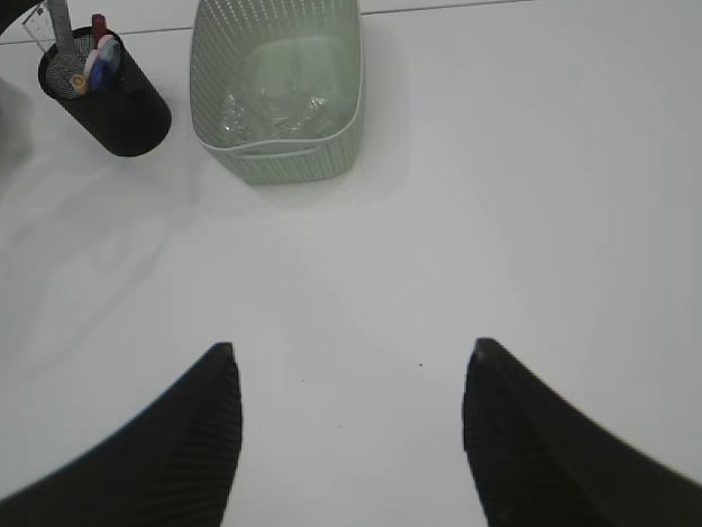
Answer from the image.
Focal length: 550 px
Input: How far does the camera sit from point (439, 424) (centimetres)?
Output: 45.6 centimetres
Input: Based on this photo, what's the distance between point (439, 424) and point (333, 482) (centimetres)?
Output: 9.8 centimetres
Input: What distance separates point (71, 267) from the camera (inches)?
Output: 21.6 inches
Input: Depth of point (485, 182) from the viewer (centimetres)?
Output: 52.0 centimetres
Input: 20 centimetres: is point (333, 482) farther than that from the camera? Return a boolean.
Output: true
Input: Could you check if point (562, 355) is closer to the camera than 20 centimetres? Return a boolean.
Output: false
